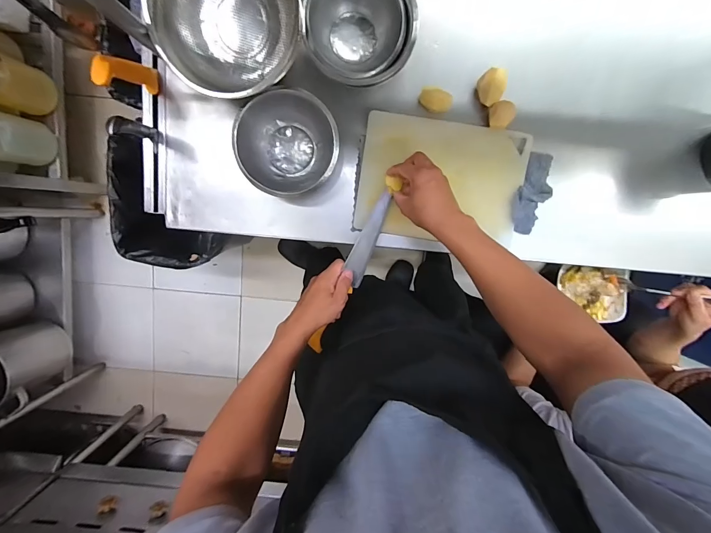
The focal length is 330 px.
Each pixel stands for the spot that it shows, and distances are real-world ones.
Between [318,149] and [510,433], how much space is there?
51.9 centimetres

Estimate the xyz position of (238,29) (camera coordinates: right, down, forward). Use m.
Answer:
(-0.192, -0.389, 0.545)

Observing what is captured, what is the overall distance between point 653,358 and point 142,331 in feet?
6.353

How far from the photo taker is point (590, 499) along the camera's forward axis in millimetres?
227

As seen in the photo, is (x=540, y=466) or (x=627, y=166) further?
(x=627, y=166)

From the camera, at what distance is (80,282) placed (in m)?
1.510

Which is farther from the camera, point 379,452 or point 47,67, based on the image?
point 47,67

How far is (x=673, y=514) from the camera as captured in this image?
20.6 centimetres

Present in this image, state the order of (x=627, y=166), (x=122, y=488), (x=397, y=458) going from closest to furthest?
1. (x=397, y=458)
2. (x=627, y=166)
3. (x=122, y=488)

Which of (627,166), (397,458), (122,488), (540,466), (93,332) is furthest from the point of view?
(93,332)

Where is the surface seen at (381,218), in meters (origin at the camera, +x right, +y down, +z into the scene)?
(0.048, -0.088, 0.608)

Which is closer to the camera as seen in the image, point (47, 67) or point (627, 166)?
point (627, 166)

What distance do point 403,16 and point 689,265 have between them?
752mm

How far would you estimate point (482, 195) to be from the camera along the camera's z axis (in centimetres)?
61.2

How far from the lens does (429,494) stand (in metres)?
0.251

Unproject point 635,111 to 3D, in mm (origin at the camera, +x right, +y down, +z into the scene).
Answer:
(570, -316, 677)

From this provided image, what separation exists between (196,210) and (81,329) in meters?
1.362

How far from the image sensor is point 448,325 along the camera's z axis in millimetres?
557

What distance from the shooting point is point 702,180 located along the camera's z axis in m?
0.610

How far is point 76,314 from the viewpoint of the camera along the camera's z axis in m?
1.500

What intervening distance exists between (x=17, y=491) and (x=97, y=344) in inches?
25.89

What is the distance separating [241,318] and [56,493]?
81.2 centimetres

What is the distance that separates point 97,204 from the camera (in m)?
1.537
